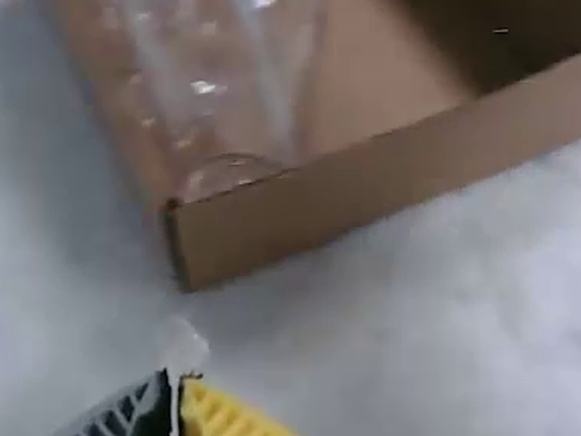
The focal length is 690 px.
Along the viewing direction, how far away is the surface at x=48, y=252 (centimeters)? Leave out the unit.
23.5
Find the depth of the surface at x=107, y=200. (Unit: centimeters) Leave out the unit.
24.9
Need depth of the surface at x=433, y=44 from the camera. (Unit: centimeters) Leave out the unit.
30.5
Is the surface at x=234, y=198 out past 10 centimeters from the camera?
yep
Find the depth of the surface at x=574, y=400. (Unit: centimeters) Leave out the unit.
20.9
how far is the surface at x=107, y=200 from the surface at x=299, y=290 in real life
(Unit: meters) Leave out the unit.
0.081
